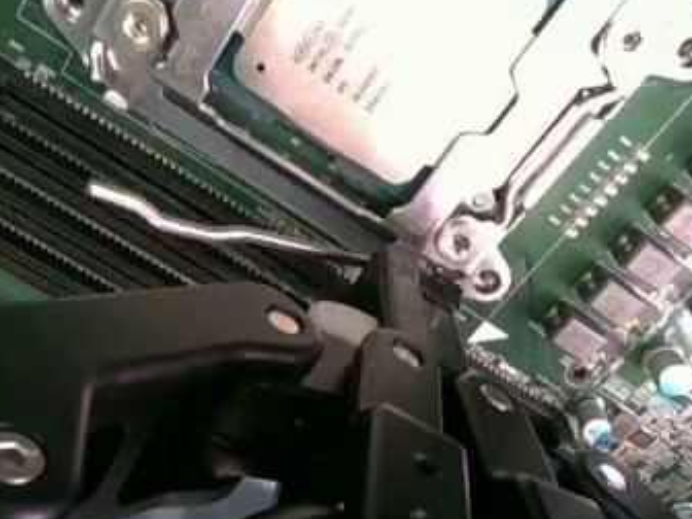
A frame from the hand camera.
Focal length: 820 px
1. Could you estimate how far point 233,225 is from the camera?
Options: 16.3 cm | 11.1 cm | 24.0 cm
16.3 cm
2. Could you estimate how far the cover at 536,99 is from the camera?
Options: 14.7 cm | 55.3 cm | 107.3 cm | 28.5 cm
14.7 cm
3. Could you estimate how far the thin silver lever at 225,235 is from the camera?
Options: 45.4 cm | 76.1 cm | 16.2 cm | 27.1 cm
16.2 cm
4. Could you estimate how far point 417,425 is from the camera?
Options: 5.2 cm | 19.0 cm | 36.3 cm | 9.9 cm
9.9 cm
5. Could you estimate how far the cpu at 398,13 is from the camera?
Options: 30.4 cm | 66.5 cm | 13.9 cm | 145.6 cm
13.9 cm
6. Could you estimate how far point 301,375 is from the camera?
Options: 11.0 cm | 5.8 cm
11.0 cm
